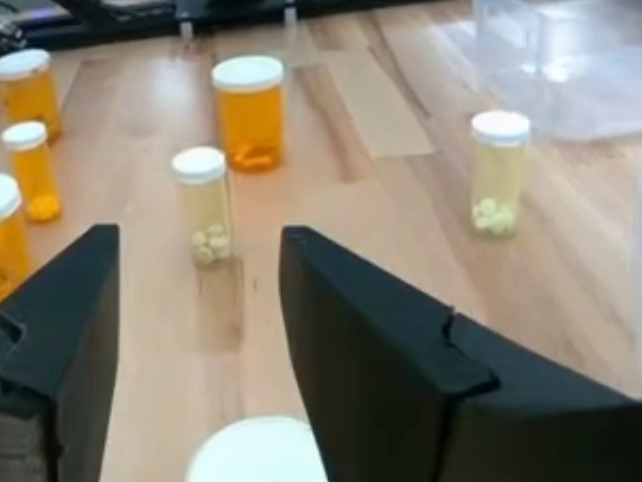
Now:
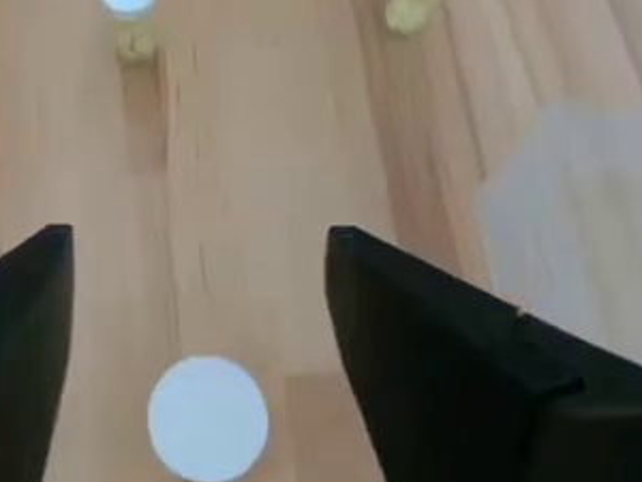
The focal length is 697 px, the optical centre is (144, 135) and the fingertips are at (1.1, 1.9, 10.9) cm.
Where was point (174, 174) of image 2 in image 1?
[248, 349]
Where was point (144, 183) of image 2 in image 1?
[215, 360]
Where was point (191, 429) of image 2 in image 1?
out of view
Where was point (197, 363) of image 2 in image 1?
[249, 423]
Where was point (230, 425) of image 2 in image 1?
out of view
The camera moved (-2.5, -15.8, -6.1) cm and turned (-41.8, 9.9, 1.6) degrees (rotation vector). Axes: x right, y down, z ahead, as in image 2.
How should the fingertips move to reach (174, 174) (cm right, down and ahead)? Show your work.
Same point in image 1: (248, 349)
Lens distortion: small
Corrected for the turn = (248, 349) rotated by (41.8, -9.9, -1.6) degrees = (122, -188)
Parallax in y = -188 - 174 = -362 px
Pixels from centre = -188 - 135 = -323 px
Depth = (focal length * move down - pixels from centre * move ahead) / parallax = (697 * (-15.8) - (-323) * (-6.1)) / (-362) = (-11012.6 - 1970.3) / (-362) = -12982.9 / (-362) = 35.9 cm
Right of the camera = (x - centre x) * depth / focal length = (174 - 144) * 35.9 / 697 = 1.5 cm
Down from the camera = (y - centre y) * depth / focal length = (174 - 135) * 35.9 / 697 = 2.0 cm
From the fingertips = (right, down, depth) - fingertips = (1.5, 2.0, 35.9) - (1.1, 1.9, 10.9) = (0.4, 0.1, 25.0) cm
Would closing now pinch that exact spot? no
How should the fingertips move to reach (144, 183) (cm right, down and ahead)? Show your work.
Same point in image 1: (215, 360)
Lens distortion: small
Corrected for the turn = (215, 360) rotated by (41.8, -9.9, -1.6) degrees = (88, -176)
Parallax in y = -176 - 183 = -359 px
Pixels from centre = -176 - 135 = -311 px
Depth = (focal length * move down - pixels from centre * move ahead) / parallax = (697 * (-15.8) - (-311) * (-6.1)) / (-359) = (-11012.6 - 1897.1) / (-359) = -12909.7 / (-359) = 36.0 cm
Right of the camera = (x - centre x) * depth / focal length = (144 - 144) * 36.0 / 697 = 0.0 cm
Down from the camera = (y - centre y) * depth / focal length = (183 - 135) * 36.0 / 697 = 2.5 cm
From the fingertips = (right, down, depth) - fingertips = (0.0, 2.5, 36.0) - (1.1, 1.9, 10.9) = (-1.1, 0.6, 25.1) cm
Would closing now pinch that exact spot? no
